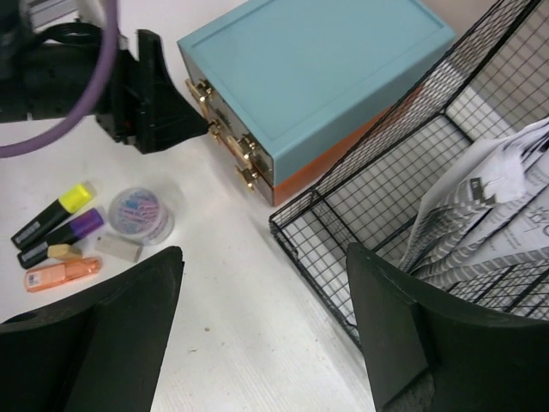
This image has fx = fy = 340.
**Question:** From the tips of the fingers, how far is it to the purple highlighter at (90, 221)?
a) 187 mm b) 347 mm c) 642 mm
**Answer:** b) 347 mm

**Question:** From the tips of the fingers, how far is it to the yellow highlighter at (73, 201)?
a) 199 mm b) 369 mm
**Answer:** b) 369 mm

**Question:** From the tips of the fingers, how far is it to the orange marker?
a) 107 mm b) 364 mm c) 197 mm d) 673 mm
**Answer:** b) 364 mm

